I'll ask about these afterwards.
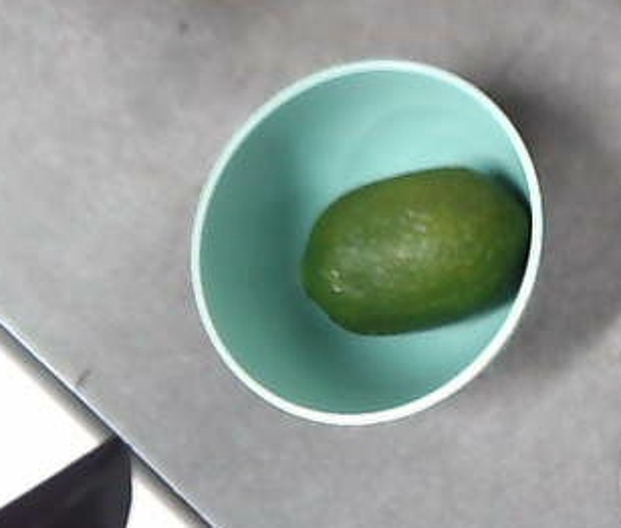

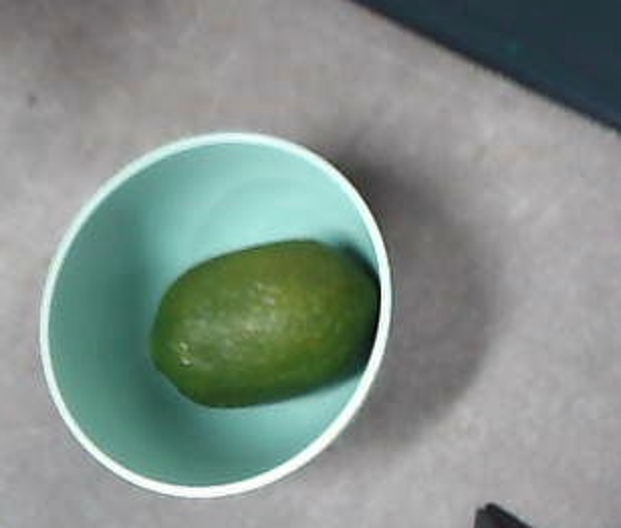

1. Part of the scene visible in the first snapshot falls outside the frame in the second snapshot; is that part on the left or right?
Left.
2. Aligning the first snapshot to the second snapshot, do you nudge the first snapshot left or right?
Left.
